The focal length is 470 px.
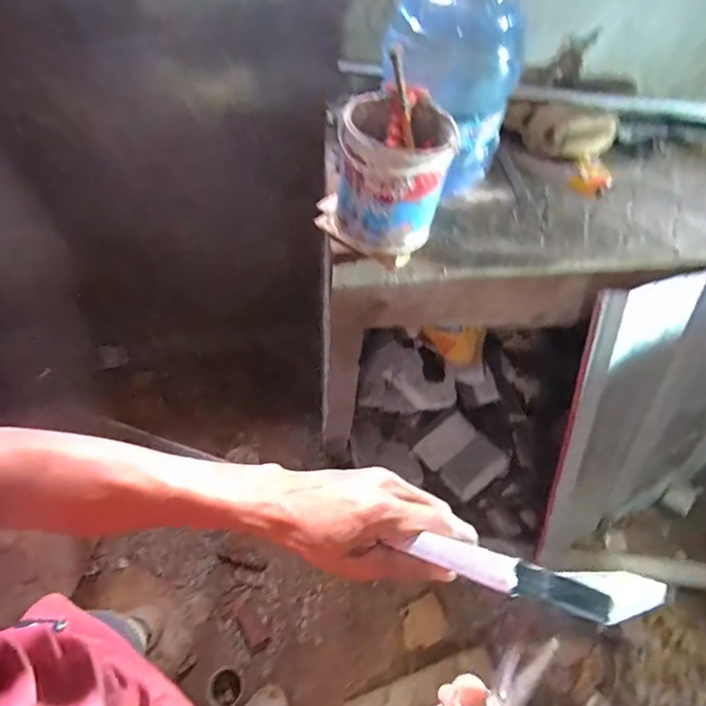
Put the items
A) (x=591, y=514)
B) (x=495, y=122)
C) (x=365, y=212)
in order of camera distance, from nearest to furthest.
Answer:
(x=365, y=212)
(x=495, y=122)
(x=591, y=514)

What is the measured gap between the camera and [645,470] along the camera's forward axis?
128.3 cm

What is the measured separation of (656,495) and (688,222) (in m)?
0.897

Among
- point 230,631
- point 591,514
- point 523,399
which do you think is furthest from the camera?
point 523,399

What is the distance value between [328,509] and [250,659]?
3.715 feet

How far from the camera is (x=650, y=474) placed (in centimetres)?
128.7

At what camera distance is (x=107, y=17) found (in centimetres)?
98.9

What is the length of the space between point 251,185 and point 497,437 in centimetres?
116.8

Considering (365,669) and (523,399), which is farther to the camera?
(523,399)

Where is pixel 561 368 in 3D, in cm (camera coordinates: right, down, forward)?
(75.0, 5.7, 167.5)

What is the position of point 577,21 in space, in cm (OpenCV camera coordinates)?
(46.8, -68.9, 96.9)

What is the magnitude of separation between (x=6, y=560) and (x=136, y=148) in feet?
3.682

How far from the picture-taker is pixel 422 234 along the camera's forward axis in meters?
0.819

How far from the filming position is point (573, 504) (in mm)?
1362

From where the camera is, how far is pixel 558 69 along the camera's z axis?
104.0 centimetres

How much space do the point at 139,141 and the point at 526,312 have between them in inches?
37.22

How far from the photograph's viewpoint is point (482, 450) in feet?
4.794

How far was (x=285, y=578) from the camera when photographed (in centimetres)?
129.5

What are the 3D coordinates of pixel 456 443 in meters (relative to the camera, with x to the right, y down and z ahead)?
(0.330, 0.289, 1.491)

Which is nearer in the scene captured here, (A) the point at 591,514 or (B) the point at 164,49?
(B) the point at 164,49

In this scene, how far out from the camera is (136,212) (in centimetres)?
119.3

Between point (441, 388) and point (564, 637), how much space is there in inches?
30.08
